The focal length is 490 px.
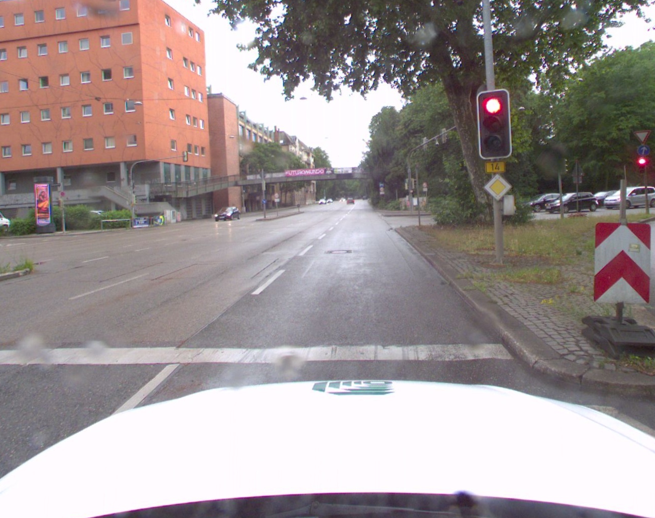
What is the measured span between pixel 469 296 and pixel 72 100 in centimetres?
6236

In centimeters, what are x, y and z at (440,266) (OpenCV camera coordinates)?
(228, 12, 993)

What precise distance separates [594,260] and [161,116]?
2440 inches

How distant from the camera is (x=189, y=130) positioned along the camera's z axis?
66275 mm

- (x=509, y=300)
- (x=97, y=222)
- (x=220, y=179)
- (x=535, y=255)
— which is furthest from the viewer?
(x=220, y=179)

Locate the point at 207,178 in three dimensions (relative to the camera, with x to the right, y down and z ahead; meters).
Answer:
(-17.32, -11.58, 70.14)

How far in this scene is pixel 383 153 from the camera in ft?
207

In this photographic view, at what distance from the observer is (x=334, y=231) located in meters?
23.9

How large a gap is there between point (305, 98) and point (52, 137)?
1598 inches

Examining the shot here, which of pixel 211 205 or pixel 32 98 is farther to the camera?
pixel 211 205

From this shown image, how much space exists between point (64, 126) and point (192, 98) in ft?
55.0

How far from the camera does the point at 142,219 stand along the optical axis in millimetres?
45776

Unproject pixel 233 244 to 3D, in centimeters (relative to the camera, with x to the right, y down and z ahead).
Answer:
(-364, -62, 1917)

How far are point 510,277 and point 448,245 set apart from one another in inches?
204

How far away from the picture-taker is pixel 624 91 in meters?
51.1

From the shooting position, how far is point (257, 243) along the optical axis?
1924 cm

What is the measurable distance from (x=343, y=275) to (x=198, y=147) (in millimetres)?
64176

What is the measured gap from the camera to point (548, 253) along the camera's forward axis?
11.1 metres

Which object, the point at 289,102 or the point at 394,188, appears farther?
the point at 394,188

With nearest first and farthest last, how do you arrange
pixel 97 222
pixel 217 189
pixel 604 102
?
pixel 97 222 → pixel 604 102 → pixel 217 189

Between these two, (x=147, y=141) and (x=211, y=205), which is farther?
(x=211, y=205)

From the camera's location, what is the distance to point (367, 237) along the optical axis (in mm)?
19593

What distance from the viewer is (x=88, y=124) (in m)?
57.0
